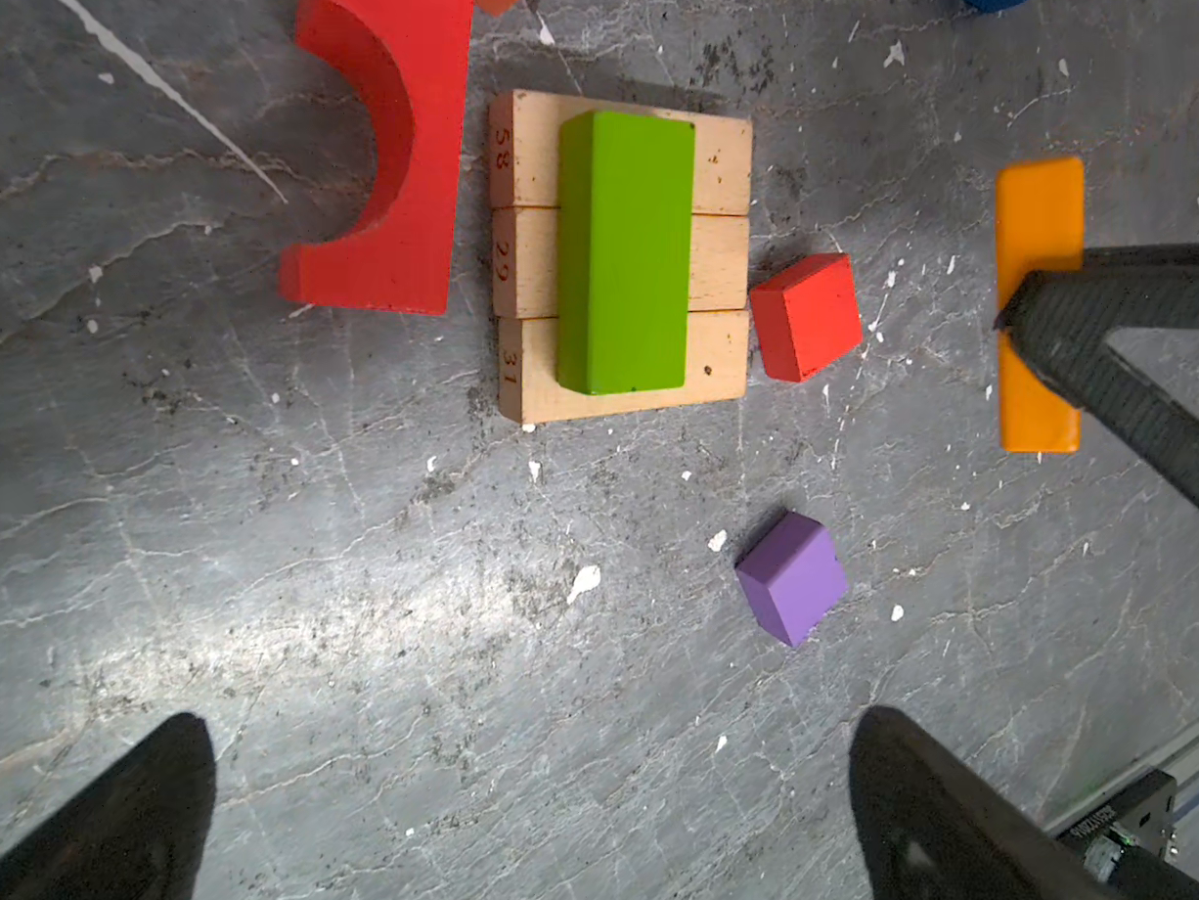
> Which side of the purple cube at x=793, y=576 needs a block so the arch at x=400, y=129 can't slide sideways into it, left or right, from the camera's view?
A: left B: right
A
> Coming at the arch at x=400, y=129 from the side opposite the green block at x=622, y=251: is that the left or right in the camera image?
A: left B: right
A
